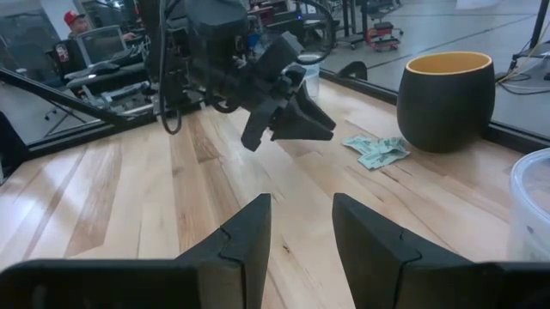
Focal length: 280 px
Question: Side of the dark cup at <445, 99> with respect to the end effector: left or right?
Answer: right

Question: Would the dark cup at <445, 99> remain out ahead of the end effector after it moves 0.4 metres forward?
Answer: No.

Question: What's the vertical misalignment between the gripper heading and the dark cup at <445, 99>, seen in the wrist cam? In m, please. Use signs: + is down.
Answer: -0.007

